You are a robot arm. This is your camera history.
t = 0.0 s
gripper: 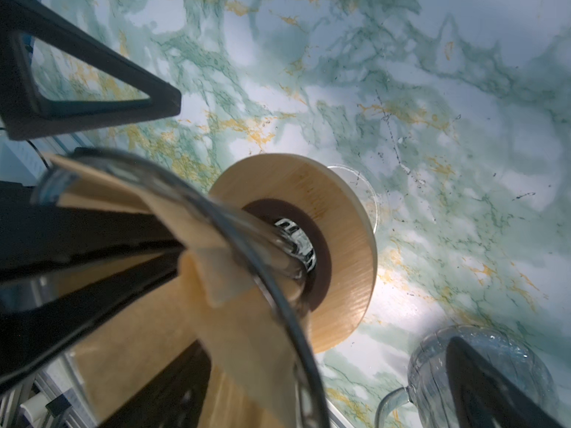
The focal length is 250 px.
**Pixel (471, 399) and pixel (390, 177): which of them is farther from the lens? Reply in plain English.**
Pixel (390, 177) is the more distant one.

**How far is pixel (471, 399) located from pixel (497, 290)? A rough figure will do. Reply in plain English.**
17 centimetres

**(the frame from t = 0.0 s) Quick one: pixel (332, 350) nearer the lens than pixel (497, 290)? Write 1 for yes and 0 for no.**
0

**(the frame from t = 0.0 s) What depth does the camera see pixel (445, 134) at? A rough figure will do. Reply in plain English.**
Close to 18 centimetres.

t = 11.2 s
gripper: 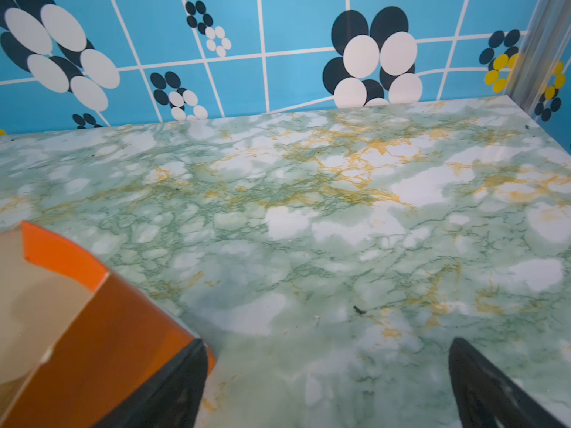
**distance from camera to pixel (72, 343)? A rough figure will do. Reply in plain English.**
Looks like 9 centimetres.

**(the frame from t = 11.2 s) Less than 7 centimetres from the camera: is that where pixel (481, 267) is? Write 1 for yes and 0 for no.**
0

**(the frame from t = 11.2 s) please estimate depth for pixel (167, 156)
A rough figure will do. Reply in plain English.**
I'd estimate 37 centimetres.

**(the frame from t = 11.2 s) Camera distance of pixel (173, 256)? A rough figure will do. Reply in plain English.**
It's roughly 25 centimetres from the lens.

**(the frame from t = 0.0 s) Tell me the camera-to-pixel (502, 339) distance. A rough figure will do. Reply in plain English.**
It's roughly 17 centimetres from the lens.

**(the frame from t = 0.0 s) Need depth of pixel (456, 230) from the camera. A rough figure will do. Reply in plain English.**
Estimated at 19 centimetres.

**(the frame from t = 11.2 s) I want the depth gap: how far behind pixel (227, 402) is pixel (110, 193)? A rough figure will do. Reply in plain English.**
Pixel (110, 193) sits 18 centimetres further back.

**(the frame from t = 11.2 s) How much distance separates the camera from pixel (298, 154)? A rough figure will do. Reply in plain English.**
I'd say 32 centimetres.

